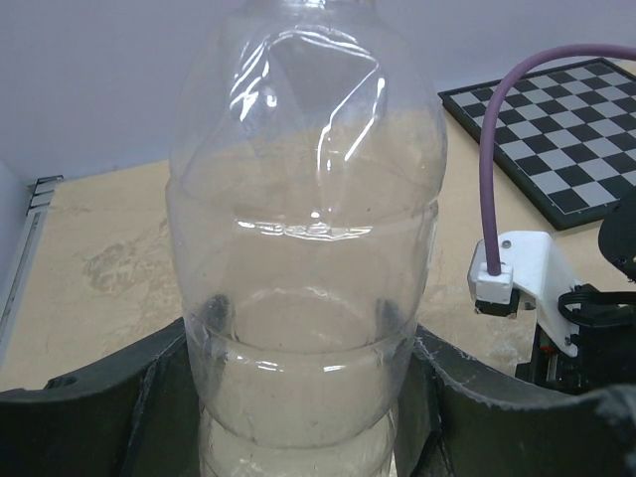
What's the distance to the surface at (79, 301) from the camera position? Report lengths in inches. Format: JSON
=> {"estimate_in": 17.7}
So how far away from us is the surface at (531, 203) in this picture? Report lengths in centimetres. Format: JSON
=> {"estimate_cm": 49.3}
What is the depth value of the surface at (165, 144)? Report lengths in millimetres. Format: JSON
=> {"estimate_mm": 631}
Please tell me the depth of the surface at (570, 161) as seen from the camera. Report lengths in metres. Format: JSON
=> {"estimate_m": 0.507}
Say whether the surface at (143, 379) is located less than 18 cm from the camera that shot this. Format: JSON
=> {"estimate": true}
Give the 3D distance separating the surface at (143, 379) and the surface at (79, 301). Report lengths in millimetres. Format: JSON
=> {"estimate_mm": 453}
